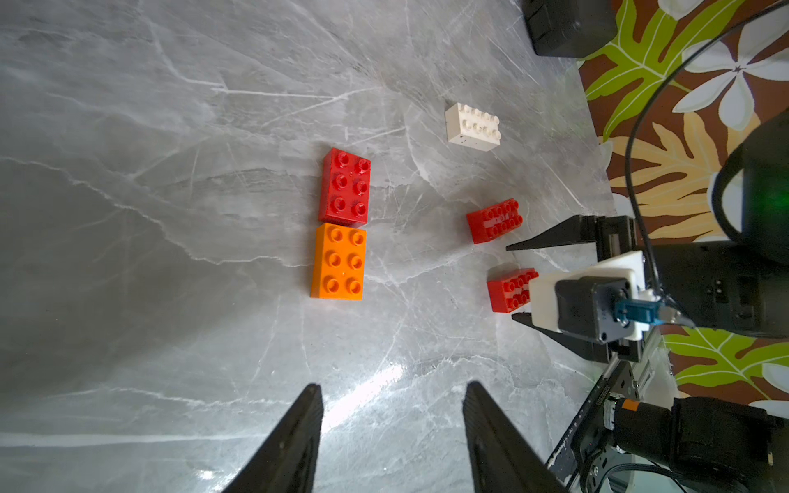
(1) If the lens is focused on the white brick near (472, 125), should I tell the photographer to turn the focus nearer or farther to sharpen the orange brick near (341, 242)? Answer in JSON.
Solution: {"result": "nearer"}
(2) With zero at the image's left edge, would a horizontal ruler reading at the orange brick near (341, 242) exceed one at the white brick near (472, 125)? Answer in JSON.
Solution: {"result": "no"}
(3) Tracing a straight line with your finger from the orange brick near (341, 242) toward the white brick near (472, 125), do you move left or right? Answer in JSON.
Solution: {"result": "right"}
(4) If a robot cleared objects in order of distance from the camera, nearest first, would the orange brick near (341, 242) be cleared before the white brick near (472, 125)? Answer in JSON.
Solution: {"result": "yes"}
